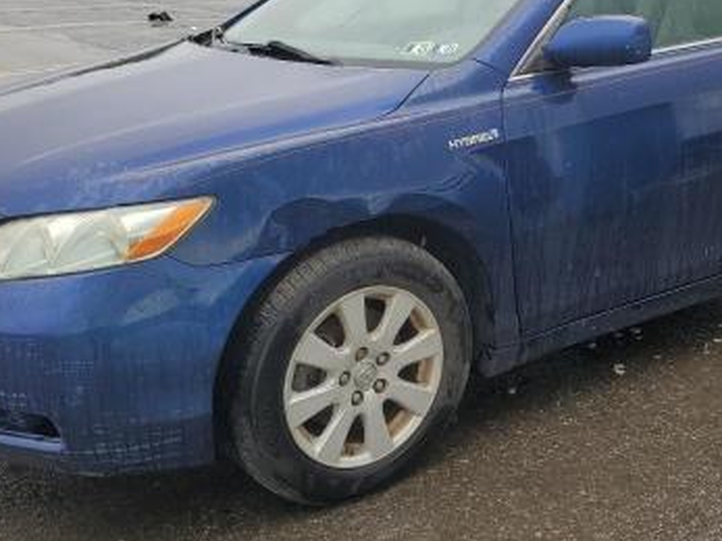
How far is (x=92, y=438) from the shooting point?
2718 millimetres

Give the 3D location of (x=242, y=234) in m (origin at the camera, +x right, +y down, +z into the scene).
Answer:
(-0.29, -0.09, 2.72)

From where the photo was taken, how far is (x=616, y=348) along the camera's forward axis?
13.3ft

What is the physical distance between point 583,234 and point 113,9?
61.5 feet

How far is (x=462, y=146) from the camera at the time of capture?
302cm

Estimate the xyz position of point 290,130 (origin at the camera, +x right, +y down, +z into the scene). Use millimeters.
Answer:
(-184, -367, 2847)

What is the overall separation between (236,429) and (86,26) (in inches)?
604

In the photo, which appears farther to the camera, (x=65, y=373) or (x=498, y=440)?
(x=498, y=440)

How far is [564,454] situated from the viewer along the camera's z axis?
3311mm

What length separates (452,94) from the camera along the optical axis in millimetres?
3053

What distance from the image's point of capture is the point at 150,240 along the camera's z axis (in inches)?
104

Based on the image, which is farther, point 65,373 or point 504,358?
point 504,358

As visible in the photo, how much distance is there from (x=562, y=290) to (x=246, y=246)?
1.09 metres

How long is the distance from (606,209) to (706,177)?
455mm

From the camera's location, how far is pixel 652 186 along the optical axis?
3.38 m

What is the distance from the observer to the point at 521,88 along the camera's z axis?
3141mm

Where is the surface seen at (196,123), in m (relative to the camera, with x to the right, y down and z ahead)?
(-0.43, -0.39, 2.89)

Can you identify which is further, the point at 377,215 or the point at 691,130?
the point at 691,130

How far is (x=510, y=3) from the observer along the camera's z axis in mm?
3309

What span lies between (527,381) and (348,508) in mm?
1021

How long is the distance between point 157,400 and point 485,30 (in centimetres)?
146
